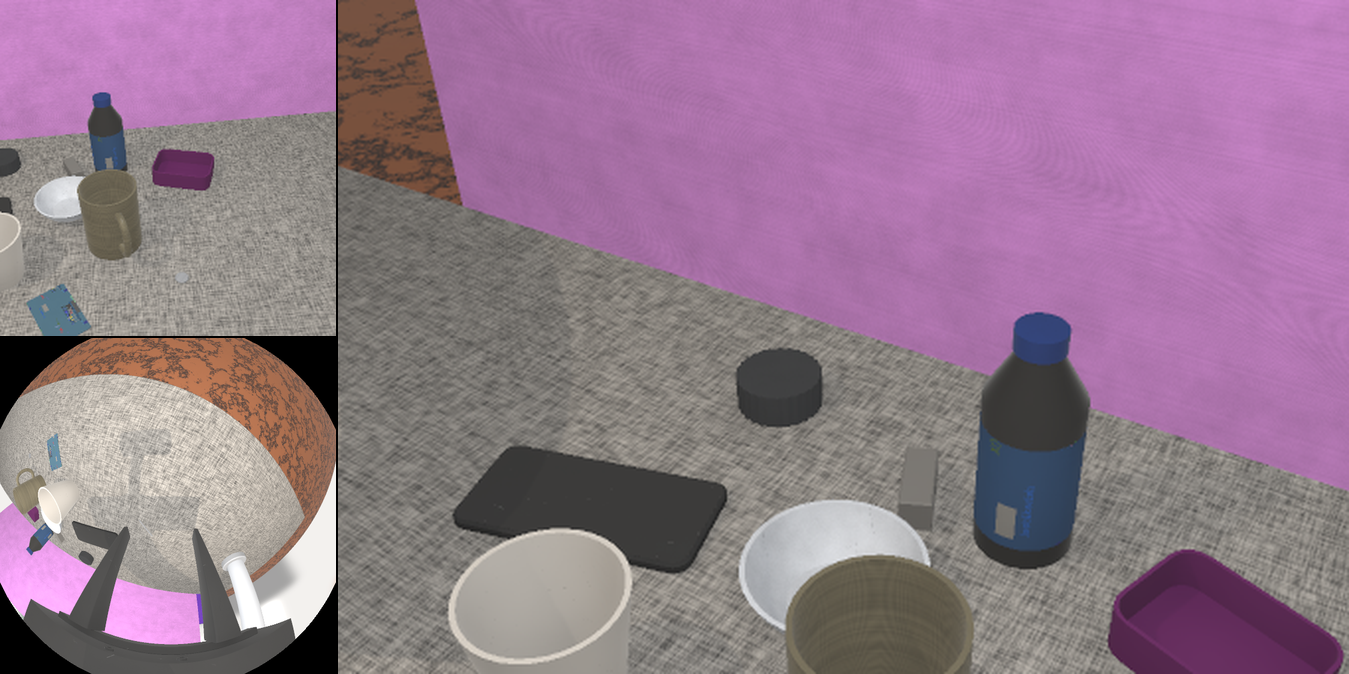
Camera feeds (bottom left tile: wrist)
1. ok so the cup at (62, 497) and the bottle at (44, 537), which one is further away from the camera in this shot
Looks like the bottle.
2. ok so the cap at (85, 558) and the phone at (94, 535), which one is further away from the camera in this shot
Looks like the cap.
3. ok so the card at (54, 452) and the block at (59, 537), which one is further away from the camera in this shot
Looks like the block.
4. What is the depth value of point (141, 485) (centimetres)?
It's roughly 20.4 cm from the lens.
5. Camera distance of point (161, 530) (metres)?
Approximately 0.254 m.
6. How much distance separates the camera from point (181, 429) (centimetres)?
15.6 cm from the camera.
